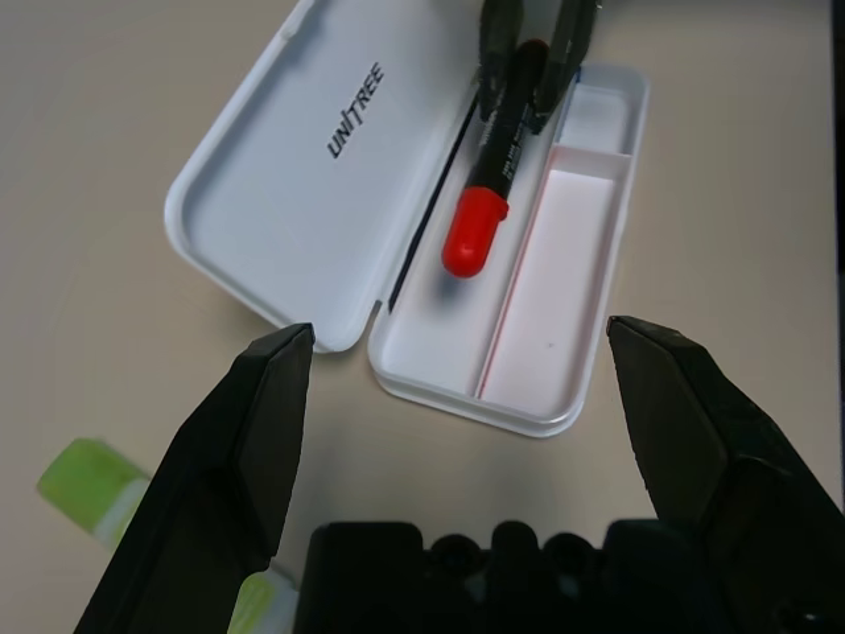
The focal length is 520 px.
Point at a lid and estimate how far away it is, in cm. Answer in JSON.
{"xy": [297, 201], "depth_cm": 18.9}
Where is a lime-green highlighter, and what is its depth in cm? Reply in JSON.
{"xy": [89, 482], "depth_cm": 19.5}
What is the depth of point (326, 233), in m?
0.200
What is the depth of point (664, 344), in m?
0.099
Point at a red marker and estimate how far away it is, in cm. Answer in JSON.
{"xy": [482, 205], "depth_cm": 19.5}
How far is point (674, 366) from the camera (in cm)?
9.3
